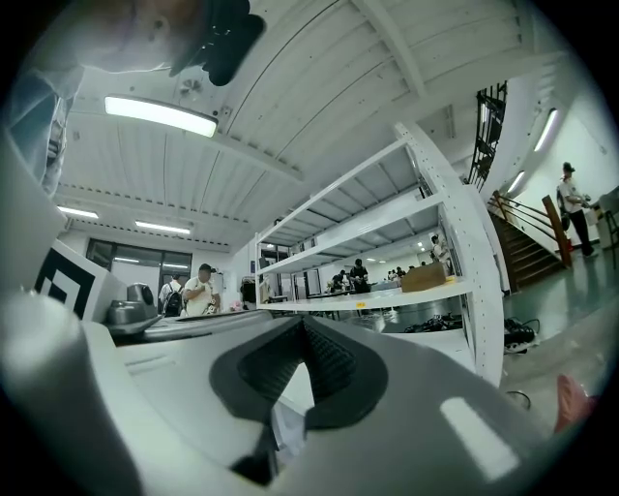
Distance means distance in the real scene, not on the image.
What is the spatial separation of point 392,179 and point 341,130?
108.1 centimetres

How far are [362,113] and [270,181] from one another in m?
1.669

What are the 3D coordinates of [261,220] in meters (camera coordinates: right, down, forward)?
(-1.029, -0.564, 3.221)

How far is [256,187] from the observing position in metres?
2.369

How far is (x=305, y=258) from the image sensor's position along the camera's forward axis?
4.175 feet

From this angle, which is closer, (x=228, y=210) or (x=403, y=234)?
(x=403, y=234)

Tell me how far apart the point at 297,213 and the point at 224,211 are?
90.79 inches

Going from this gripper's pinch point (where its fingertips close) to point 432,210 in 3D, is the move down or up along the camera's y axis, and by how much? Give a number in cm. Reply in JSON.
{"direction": "up", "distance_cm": 25.1}

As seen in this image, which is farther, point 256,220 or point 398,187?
point 256,220

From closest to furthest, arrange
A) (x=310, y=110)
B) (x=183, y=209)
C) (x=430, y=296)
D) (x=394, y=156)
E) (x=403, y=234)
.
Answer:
(x=430, y=296), (x=394, y=156), (x=403, y=234), (x=310, y=110), (x=183, y=209)

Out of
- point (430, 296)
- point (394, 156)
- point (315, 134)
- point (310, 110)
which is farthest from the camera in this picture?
point (315, 134)

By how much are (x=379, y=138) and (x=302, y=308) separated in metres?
1.976

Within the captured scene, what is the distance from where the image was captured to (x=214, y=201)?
8.244ft

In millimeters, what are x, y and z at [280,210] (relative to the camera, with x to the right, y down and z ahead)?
(-520, -668, 2764)

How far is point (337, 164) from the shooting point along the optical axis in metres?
1.781

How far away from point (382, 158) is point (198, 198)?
116.00 inches

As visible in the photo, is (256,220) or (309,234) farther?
(256,220)

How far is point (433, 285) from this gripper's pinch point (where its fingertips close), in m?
0.771

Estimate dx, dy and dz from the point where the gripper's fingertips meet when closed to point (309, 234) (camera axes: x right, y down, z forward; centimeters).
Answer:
(3.6, -18.9, 182.2)

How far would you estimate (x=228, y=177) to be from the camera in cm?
203.0

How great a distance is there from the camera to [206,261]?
414.1 cm

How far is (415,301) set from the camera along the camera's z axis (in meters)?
0.563

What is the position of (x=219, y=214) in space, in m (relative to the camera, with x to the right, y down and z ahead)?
(-1.956, -0.682, 2.942)

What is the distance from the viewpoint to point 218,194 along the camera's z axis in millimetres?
2338

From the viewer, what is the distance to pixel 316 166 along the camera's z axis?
1.991m

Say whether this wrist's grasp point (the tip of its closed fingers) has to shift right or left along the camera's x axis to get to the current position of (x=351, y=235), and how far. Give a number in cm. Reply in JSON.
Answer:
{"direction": "right", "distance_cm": 28.7}

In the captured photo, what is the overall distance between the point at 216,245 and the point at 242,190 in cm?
273.0
